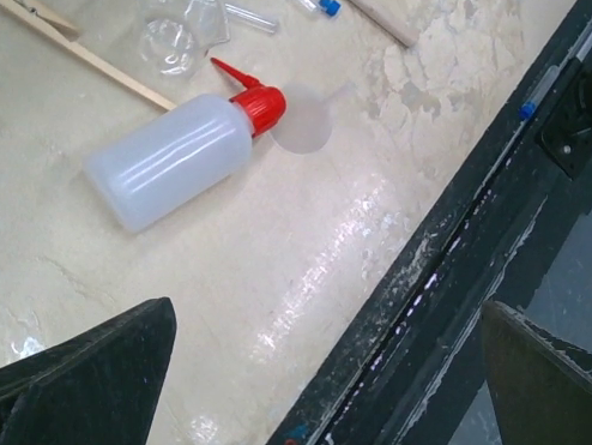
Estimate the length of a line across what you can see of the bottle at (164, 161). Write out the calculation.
True span ≈ 14.1 cm
Opposite edges: (110, 205), (262, 84)
Apparent span = √((262 − 110)² + (205 − 84)²) = 194 px
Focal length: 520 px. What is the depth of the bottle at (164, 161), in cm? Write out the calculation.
Distance from the camera = focal length × true span ÷ apparent span = 520 × 14.1 ÷ 194 = 37.8 cm
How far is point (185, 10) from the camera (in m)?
0.404
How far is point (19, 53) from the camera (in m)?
0.350
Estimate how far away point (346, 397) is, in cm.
44.5
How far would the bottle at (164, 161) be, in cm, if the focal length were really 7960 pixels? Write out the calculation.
Distance from the camera = focal length × true span ÷ apparent span = 7960 × 14.1 ÷ 194 = 578.5 cm
